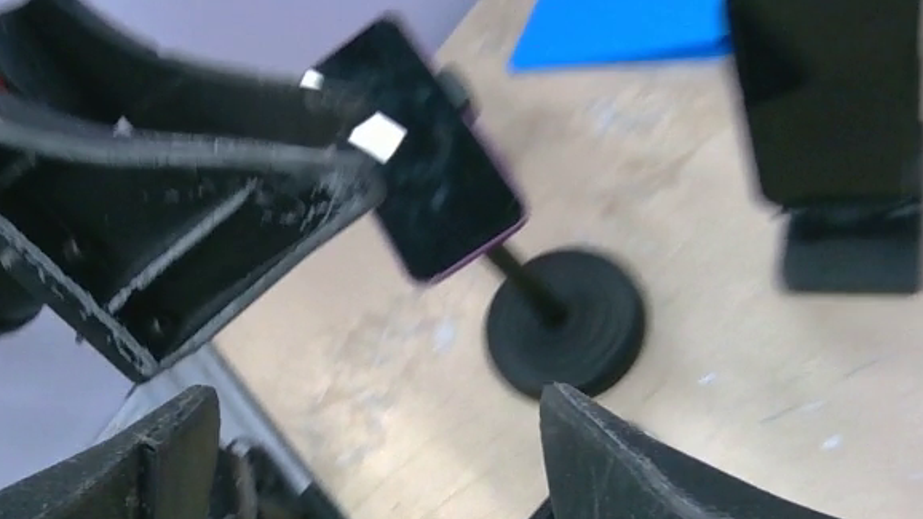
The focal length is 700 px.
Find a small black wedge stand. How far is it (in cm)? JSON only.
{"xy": [823, 13], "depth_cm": 28.3}
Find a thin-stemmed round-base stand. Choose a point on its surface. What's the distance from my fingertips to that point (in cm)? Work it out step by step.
Where the fingertips would meet: pixel (379, 398), depth: about 15.0 cm
Thin-stemmed round-base stand: pixel (569, 312), depth: about 45.7 cm
Forward = object depth - fingertip depth = 45.7 - 15.0 = 30.7 cm
Right of the fingertips: about 12.2 cm
Down from the fingertips: about -2.5 cm
Straight-line distance = sqrt(forward^2 + right^2 + down^2) = sqrt(30.7^2 + 12.2^2 + (-2.5)^2) = 33.1 cm
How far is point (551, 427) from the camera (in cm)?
14.1
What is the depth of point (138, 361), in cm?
18.8
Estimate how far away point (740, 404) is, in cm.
39.1
